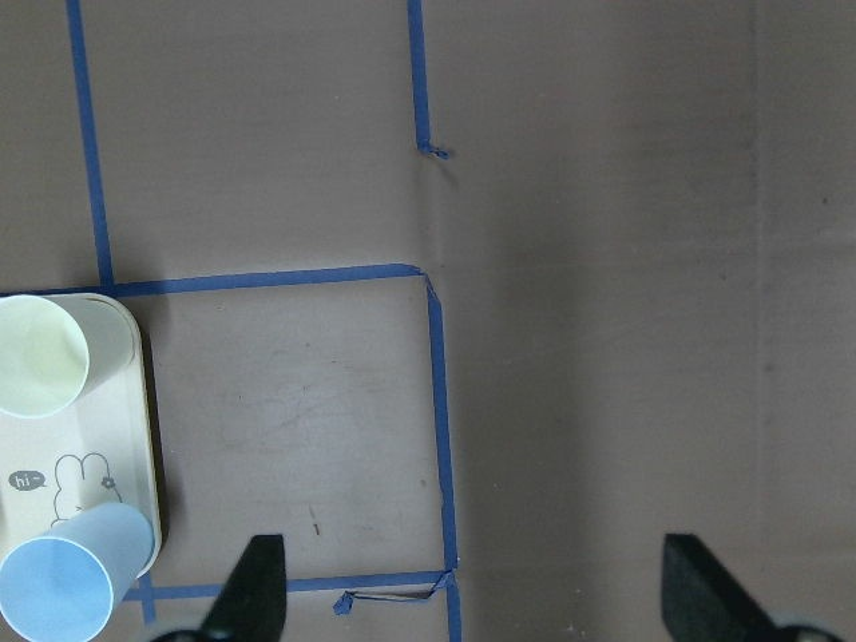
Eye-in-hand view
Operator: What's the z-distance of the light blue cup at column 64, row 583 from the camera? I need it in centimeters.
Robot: About 44.7 cm.
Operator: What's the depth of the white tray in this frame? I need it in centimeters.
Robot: About 47.3 cm.
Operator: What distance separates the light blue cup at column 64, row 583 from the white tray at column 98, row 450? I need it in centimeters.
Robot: About 9.6 cm.
